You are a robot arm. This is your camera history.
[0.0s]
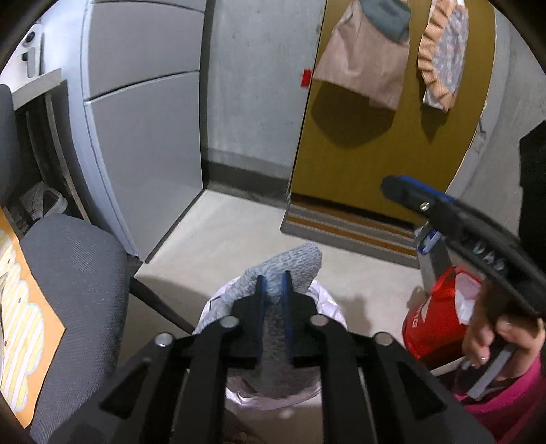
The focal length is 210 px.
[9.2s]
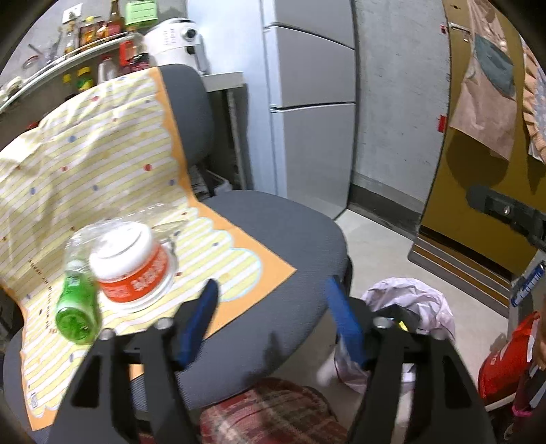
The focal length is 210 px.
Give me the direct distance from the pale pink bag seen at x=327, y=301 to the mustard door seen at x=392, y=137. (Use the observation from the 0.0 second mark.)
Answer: Roughly 66.7 cm.
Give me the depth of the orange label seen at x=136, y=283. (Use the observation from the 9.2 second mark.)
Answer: Approximately 22.5 cm.
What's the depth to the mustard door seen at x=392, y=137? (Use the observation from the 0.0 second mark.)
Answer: 65.7 cm or so.
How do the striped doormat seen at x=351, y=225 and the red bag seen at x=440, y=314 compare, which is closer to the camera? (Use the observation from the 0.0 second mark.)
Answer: The red bag.
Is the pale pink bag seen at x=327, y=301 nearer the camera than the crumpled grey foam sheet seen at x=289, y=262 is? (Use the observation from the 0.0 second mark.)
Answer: No
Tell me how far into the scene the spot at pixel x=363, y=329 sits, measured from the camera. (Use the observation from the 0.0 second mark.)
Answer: Maybe 61.8 cm.
